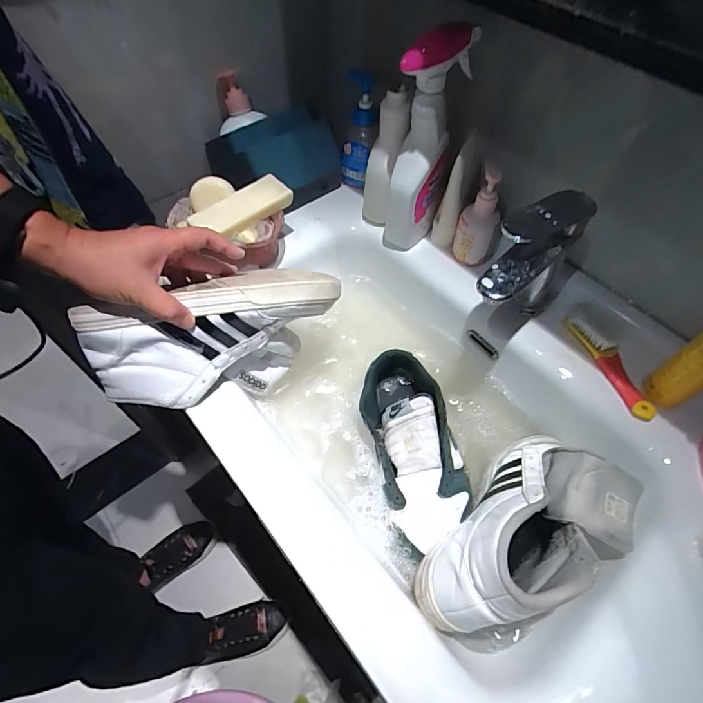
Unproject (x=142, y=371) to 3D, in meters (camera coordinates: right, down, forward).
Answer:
(-0.221, 0.021, 0.449)

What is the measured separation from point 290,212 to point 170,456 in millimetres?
901

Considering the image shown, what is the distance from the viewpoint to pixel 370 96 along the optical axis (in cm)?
60.9

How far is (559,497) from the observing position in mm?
450

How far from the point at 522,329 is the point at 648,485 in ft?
0.74

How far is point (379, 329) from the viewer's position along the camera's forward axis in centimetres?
65.5

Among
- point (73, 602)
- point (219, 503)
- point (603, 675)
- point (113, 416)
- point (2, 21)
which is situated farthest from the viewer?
point (113, 416)

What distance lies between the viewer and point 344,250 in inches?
26.77

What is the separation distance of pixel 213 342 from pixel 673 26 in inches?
17.91

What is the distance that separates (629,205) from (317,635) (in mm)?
1087

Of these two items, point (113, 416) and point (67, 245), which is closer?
point (67, 245)

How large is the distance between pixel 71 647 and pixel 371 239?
665 millimetres

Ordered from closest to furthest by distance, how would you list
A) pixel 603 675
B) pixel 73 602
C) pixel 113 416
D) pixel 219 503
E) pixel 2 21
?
1. pixel 603 675
2. pixel 2 21
3. pixel 73 602
4. pixel 219 503
5. pixel 113 416

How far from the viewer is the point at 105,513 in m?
1.18

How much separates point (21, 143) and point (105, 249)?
0.20 m

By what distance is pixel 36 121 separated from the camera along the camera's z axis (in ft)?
1.53

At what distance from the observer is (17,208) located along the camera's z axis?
0.36 metres

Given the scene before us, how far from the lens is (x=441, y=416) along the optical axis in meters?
0.51

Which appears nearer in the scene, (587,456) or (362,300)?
(587,456)

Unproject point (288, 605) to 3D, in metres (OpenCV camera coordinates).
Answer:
(-0.157, 0.627, 1.047)

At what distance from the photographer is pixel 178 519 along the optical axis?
1.19 meters

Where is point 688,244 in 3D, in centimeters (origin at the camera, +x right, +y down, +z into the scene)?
(47.4, -15.1, 59.6)

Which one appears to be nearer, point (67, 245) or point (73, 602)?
point (67, 245)
